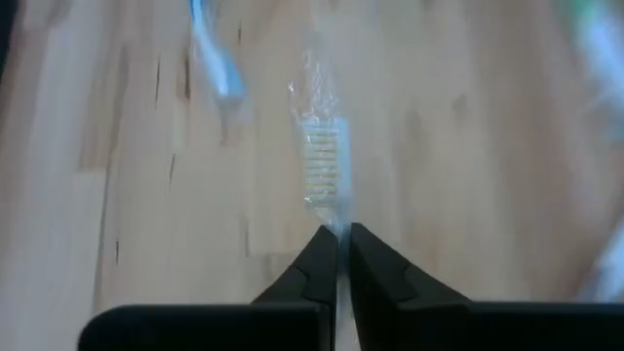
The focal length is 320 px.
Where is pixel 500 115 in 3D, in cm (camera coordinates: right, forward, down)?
(9.8, 16.5, -3.3)

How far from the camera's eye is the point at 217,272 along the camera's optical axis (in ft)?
0.55

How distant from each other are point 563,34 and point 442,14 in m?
0.06

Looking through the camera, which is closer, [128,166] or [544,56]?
[544,56]

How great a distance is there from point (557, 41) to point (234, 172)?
191 millimetres

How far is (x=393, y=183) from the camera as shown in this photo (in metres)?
0.17

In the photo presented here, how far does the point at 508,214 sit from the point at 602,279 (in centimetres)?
4.3

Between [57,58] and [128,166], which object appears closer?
[128,166]

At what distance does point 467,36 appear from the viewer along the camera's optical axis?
0.584 ft

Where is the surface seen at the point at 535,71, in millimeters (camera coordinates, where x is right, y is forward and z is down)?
(119, 167, -57)

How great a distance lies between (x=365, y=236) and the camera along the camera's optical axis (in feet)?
0.31

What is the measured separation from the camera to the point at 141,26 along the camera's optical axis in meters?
0.22

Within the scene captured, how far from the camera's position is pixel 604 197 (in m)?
0.15

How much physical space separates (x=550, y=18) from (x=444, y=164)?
0.339ft

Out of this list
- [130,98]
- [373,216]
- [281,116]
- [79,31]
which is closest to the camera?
[373,216]

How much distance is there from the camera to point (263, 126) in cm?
18.5

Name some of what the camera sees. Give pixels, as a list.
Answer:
- wrapped toothbrush (322,170)

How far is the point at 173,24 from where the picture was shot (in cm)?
21.5
